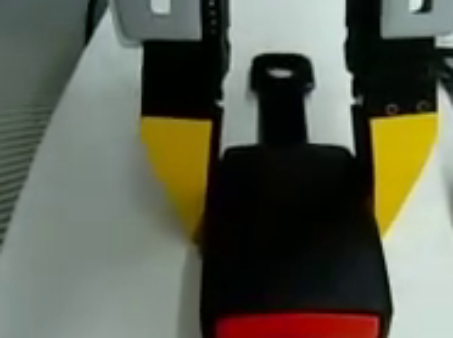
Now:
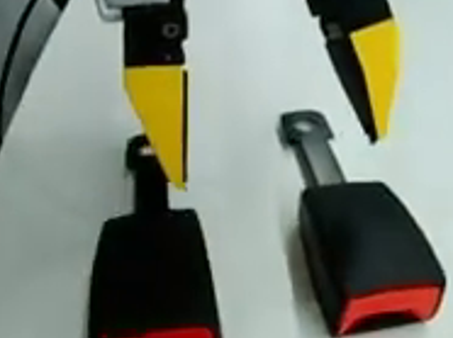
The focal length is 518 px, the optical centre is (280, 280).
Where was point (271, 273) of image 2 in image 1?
[432, 240]
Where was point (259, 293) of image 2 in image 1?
[418, 262]
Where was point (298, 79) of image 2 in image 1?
hidden
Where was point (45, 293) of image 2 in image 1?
[132, 238]
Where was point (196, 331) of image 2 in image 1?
[359, 309]
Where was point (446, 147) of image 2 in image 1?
out of view
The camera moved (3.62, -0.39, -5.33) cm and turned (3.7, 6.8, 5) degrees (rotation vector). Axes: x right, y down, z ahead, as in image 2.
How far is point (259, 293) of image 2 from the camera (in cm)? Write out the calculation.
Same point in image 1: (418, 262)
Lens distortion: small
Corrected for the turn = (418, 262) rotated by (-3.7, -6.8, -5) degrees = (353, 286)
Shift in x = 353 − 259 = 94 px
Pixels from centre = 353 − 280 = 73 px
Depth = (focal length × move right − pixels from centre × move ahead) / shift = (518 × 3.62 − 73 × (-5.33)) / 94 = (1875.16 − (-389.09)) / 94 = 2264.25 / 94 = 24.1 cm
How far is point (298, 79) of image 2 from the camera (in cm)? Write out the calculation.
Same point in image 1: hidden, so can't triangulate
Estimated depth ≈ 34.2 cm
